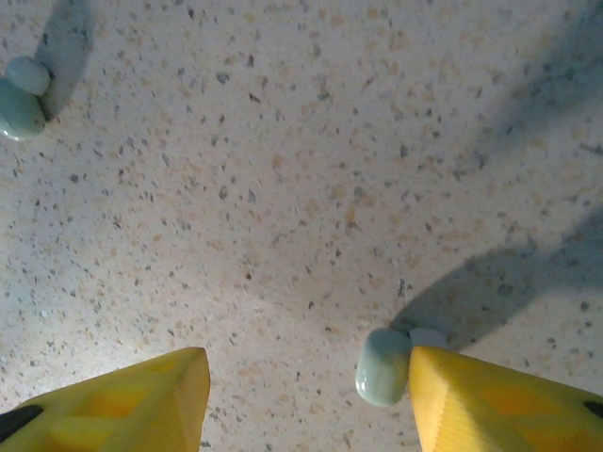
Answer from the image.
* **the spot at pixel [342, 390] camera depth:** 11.5 cm
* **line length the spot at pixel [302, 134] to the speckled counter located at [284, 188]:** 1.7 cm
* **d(the spot at pixel [529, 242], the spot at pixel [316, 271]):** 5.7 cm
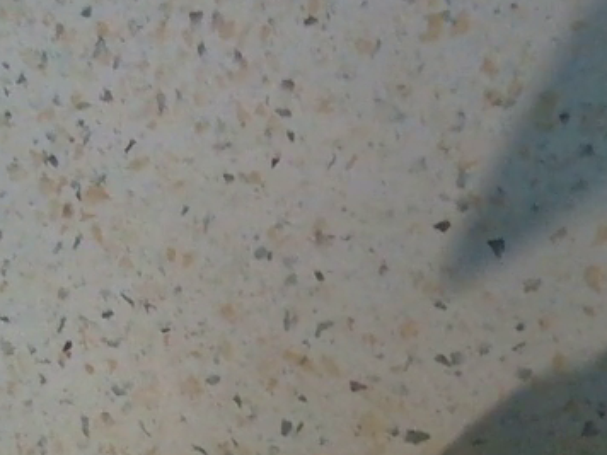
* **the spot at pixel [381, 324] camera depth:** 10.1 cm
* **line length the spot at pixel [52, 437] to the spot at pixel [599, 63]:** 11.1 cm
* **d(the worktop located at [316, 123], the spot at pixel [381, 324]):** 3.3 cm
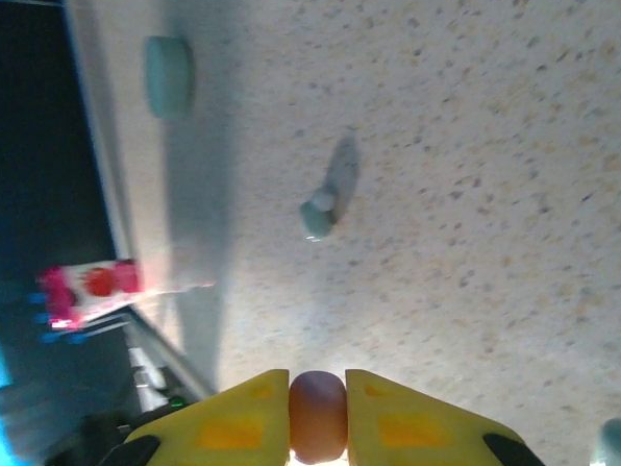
* **the spot at pixel [20, 353] camera depth:** 66.5 cm
* **line length the earbud located at [317, 218] to the spot at pixel [592, 156]:** 11.9 cm
* **d(the spot at pixel [450, 58], the spot at pixel [20, 353]):** 78.7 cm
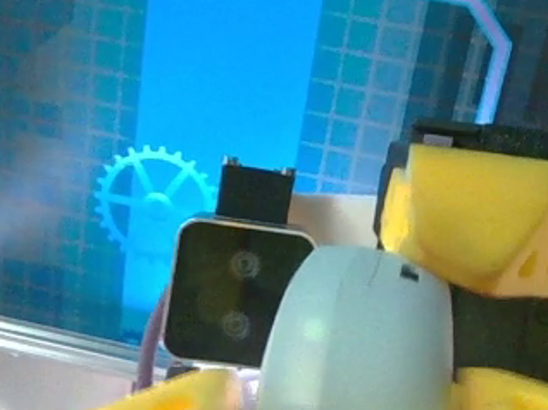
* **the spot at pixel [533, 178] camera depth:** 12.6 cm
* **line length the case located at [362, 388] to the spot at pixel [533, 178]:** 6.2 cm
* **d(the spot at pixel [485, 329], the spot at pixel [362, 68]):** 57.6 cm
